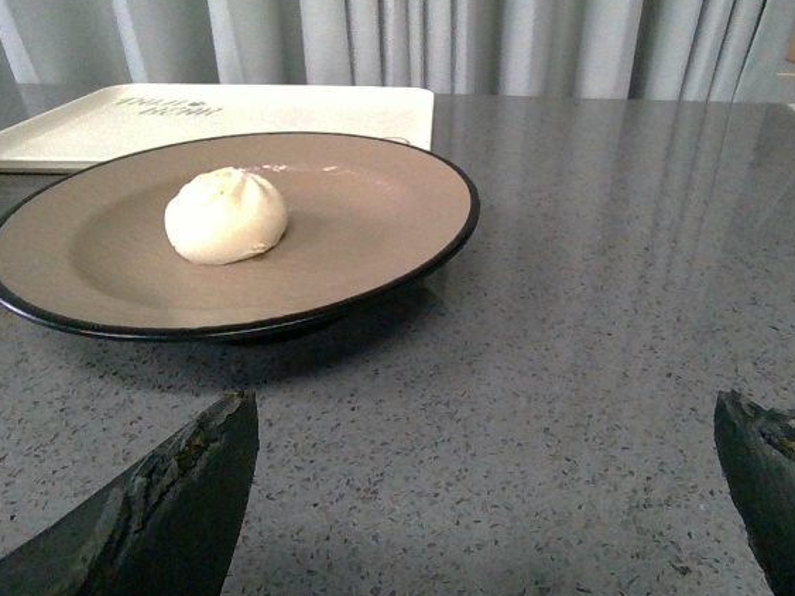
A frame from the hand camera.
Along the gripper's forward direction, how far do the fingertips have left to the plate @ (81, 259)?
150 millimetres
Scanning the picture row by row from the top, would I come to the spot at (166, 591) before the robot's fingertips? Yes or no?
No
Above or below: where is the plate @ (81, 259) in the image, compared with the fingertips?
Above
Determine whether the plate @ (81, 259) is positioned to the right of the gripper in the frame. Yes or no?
No
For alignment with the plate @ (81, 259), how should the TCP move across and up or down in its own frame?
168 millimetres to the left / 50 millimetres down
